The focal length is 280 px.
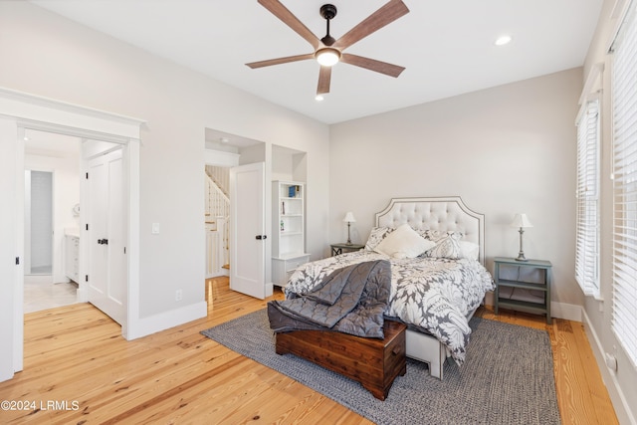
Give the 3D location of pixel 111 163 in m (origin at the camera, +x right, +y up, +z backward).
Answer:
(-2.52, 0.60, -3.46)

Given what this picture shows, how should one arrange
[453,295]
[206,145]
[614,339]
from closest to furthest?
[614,339], [453,295], [206,145]

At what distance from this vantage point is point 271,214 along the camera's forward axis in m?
4.48

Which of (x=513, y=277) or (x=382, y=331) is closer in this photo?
(x=382, y=331)

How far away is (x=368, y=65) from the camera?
93.7 inches

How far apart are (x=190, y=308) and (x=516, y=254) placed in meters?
4.17

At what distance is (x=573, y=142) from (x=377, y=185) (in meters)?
2.56

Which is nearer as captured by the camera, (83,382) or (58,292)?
(83,382)

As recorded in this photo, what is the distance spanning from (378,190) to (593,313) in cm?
303

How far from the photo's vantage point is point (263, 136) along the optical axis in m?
4.25

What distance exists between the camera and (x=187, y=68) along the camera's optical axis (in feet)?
11.0

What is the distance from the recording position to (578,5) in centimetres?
232

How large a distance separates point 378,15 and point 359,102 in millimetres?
2565

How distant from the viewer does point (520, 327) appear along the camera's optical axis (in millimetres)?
3135

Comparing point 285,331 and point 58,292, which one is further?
point 58,292

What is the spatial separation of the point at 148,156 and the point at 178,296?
1.60 meters

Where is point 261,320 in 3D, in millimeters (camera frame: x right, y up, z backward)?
(-679, -1288, -3363)

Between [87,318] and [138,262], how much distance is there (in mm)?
1322

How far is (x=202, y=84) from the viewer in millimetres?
3488

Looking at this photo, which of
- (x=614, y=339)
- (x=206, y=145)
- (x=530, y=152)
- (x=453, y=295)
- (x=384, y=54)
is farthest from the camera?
(x=206, y=145)

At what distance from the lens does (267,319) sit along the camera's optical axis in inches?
134

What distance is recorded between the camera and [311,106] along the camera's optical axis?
452 cm

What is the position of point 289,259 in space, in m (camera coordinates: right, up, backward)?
(-0.47, -0.74, -4.49)
